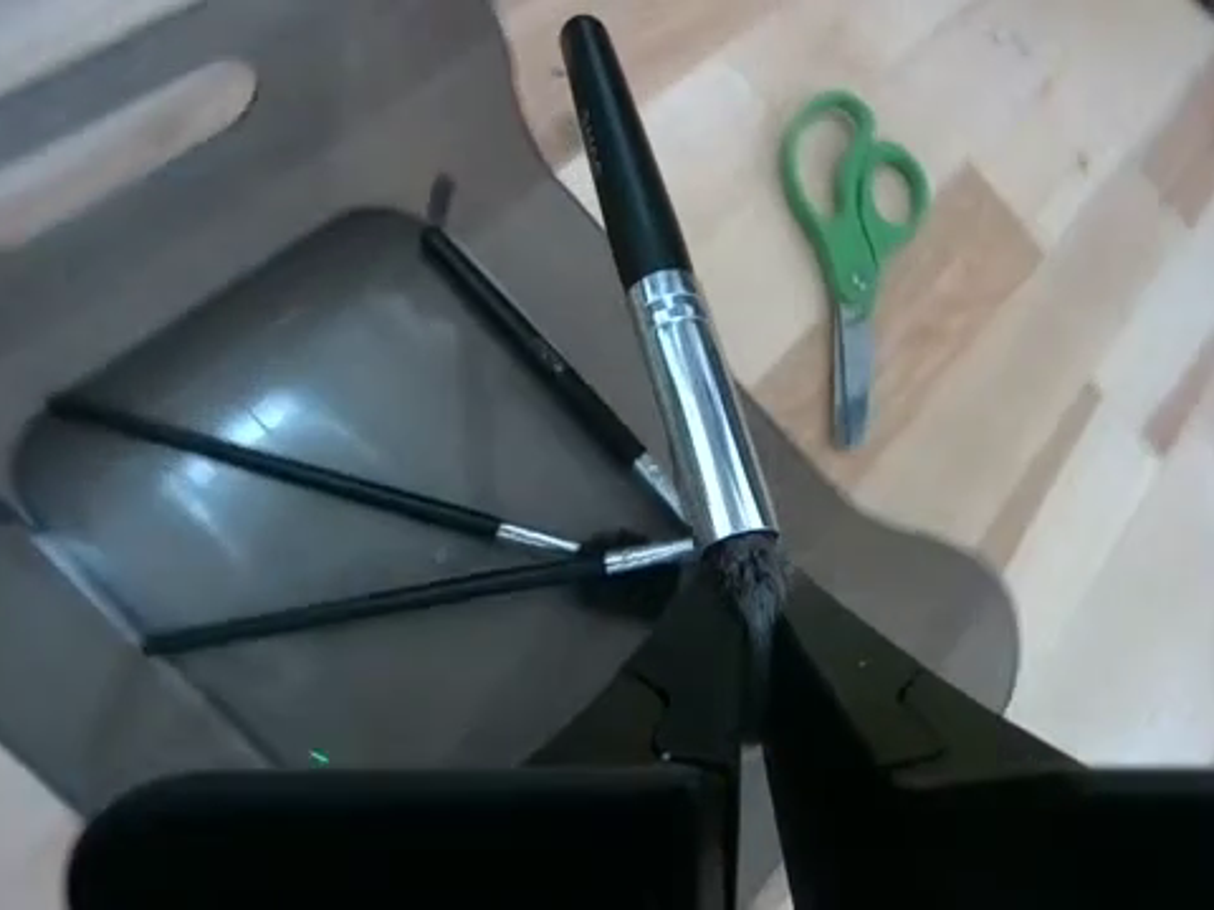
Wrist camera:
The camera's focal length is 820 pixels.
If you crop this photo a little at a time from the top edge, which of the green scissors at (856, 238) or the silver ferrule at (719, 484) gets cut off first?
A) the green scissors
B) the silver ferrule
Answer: A
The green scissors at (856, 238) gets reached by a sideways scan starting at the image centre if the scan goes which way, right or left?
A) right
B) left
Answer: A
